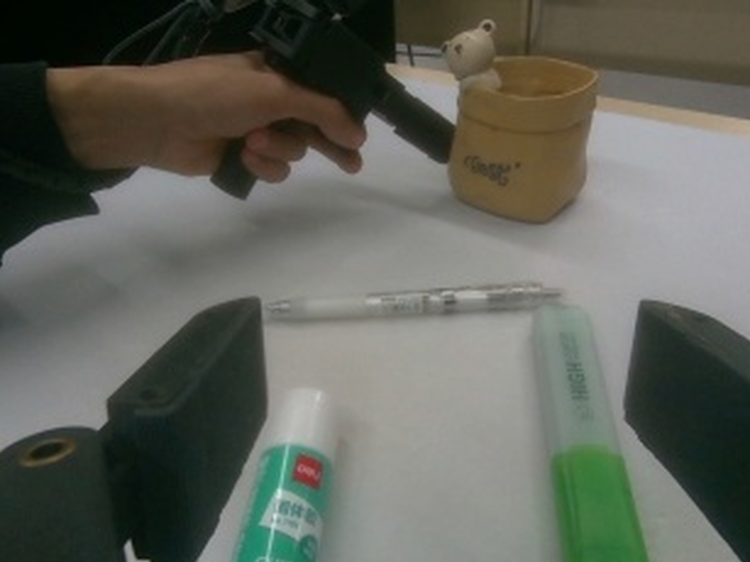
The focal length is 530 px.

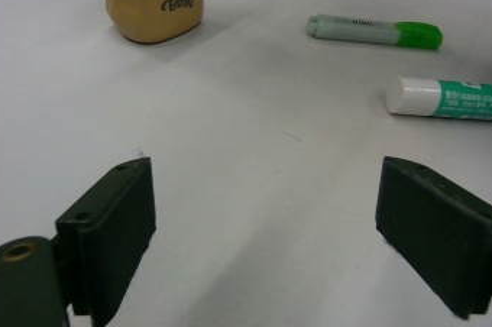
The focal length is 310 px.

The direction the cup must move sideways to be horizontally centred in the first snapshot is left.
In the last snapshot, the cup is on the left.
